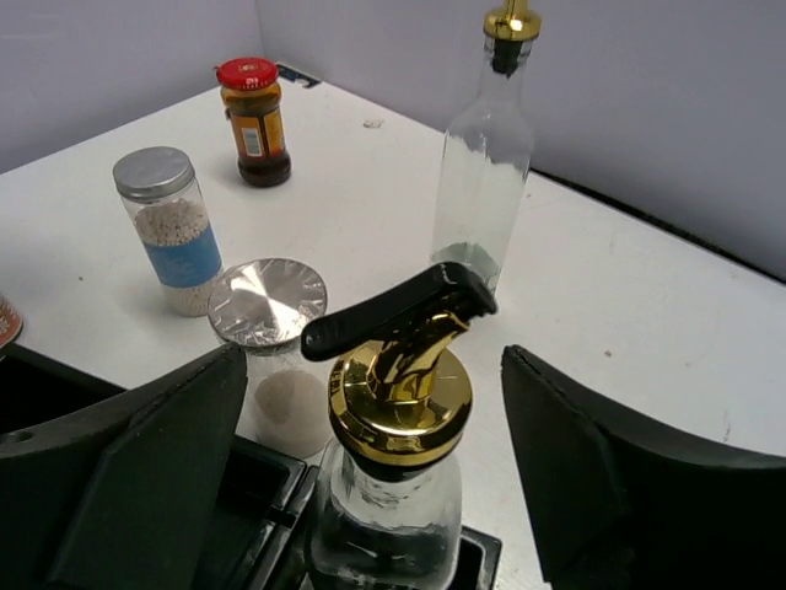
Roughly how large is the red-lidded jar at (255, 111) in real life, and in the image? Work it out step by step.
True size ~ 14.3 cm
Opposite edges: (243, 58), (273, 184)
Size in the image = sqrt((273 - 243)**2 + (184 - 58)**2) = 130 px
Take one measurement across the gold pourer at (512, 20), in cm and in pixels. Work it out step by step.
True size ~ 3.4 cm
Opposite edges: (485, 20), (540, 20)
Size in the image = 540 - 485 = 55 px
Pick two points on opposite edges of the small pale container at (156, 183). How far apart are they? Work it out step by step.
True size ~ 5.6 cm
Opposite edges: (143, 245), (207, 216)
Size in the image = sqrt((207 - 143)**2 + (245 - 216)**2) = 70 px
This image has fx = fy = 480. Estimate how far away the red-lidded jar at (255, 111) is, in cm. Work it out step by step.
Distance = focal length * true size / size in the image = 480 * 14.3 / 130 = 52.8 cm
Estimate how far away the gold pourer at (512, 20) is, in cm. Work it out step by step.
Distance = focal length * true size / size in the image = 480 * 3.4 / 55 = 29.7 cm
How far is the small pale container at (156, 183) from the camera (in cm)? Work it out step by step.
Distance = focal length * true size / size in the image = 480 * 5.6 / 70 = 38.4 cm
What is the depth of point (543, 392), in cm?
11.0
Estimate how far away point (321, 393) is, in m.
0.331
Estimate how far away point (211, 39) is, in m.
0.774
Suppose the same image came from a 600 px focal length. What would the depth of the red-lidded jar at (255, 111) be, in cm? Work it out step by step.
Distance = focal length * true size / size in the image = 600 * 14.3 / 130 = 66.0 cm
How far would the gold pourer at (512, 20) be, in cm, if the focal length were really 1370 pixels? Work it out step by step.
Distance = focal length * true size / size in the image = 1370 * 3.4 / 55 = 84.7 cm
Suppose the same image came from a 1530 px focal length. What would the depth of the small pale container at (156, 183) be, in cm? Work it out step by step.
Distance = focal length * true size / size in the image = 1530 * 5.6 / 70 = 122.4 cm
